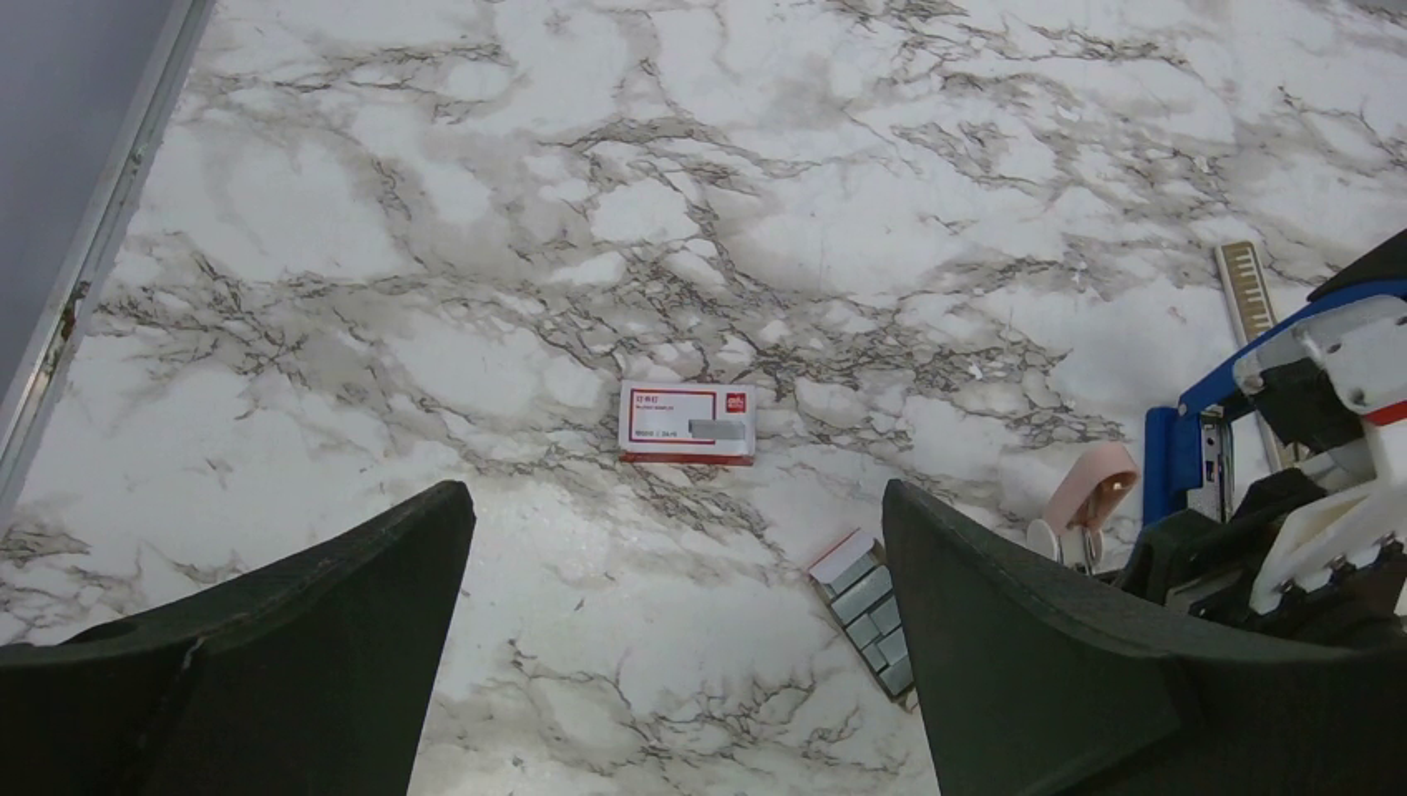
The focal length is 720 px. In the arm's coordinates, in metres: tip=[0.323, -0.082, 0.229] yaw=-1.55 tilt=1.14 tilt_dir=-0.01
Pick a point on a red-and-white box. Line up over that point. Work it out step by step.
Red-and-white box: pixel (686, 422)
Spot straight below the gripper: (659, 559)
Error right in the image ~ 0.012 m
Error up in the image ~ 0.066 m
Image right, in the arm's axes = (cos(yaw), sin(yaw)) = (cos(-1.55), sin(-1.55)) = (0.021, -1.000)
Image up, in the arm's axes = (-sin(yaw), cos(yaw)) = (1.000, 0.021)
Move = error right * image right + error up * image up = 0.012 * (0.021, -1.000) + 0.066 * (1.000, 0.021) = (0.066, -0.011) m
New position = tip + move = (0.323, -0.082) + (0.066, -0.011) = (0.389, -0.093) m
Distance to move = sqrt(0.066**2 + (-0.011)**2) = 0.067 m
Lined up before moving (within 0.02 m)? 0.067 >= 0.02, so no
